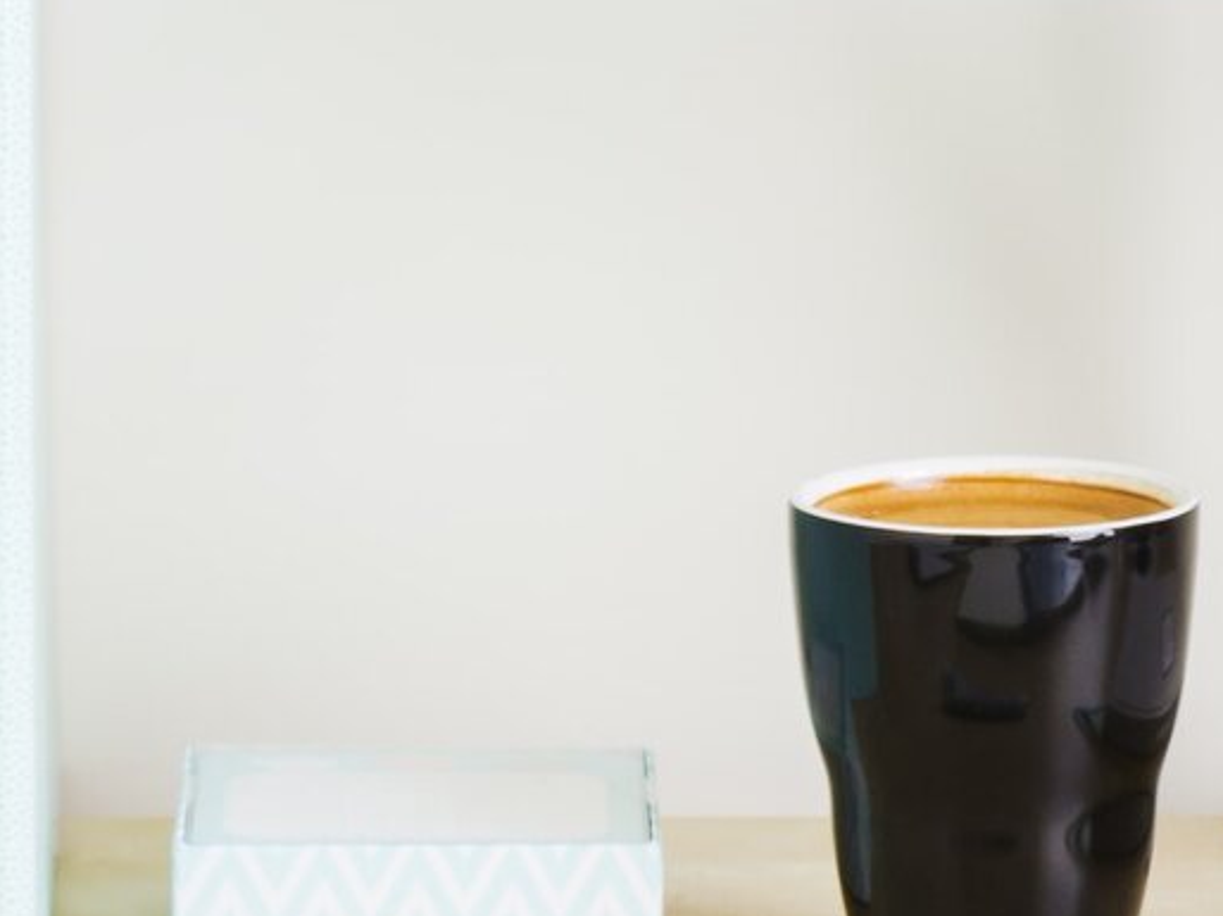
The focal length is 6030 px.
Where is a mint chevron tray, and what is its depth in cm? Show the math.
Location: (417, 869)
Endpoints: (174, 869), (657, 869)
Size in the image = 657 - 174 = 483 px
Physical size ~ 9.5 cm
Depth = focal length * physical size / size in the image = 6030 * 9.5 / 483 = 118.6 cm
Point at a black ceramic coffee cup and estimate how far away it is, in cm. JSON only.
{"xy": [993, 712], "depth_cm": 115.4}
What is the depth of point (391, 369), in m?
1.295
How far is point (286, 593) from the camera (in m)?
1.301
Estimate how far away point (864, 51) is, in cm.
128.6
